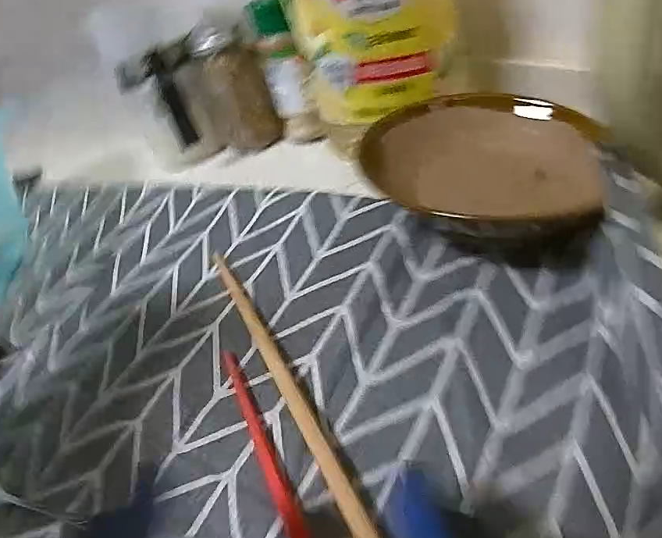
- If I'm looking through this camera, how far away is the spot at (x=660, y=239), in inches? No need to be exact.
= 6
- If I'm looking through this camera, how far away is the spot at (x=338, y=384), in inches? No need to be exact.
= 7
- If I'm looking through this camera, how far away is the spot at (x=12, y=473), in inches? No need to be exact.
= 7
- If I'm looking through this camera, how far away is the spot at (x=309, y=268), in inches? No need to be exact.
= 9
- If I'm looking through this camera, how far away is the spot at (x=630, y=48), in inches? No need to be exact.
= 4
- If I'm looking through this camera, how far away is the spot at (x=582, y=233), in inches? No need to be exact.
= 8
